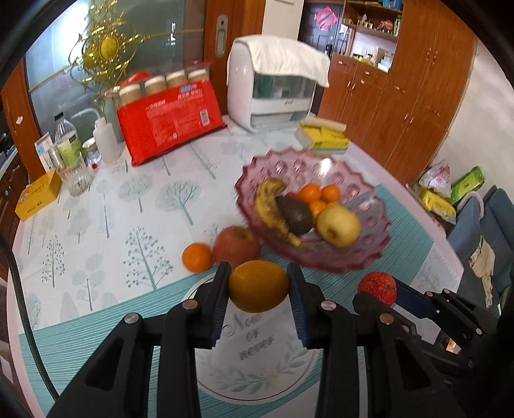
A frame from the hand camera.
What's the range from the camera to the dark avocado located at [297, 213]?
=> 304 millimeters
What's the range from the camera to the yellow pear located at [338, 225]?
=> 278 millimeters
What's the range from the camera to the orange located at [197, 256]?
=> 260 millimeters
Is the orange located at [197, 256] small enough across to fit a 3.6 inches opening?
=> yes
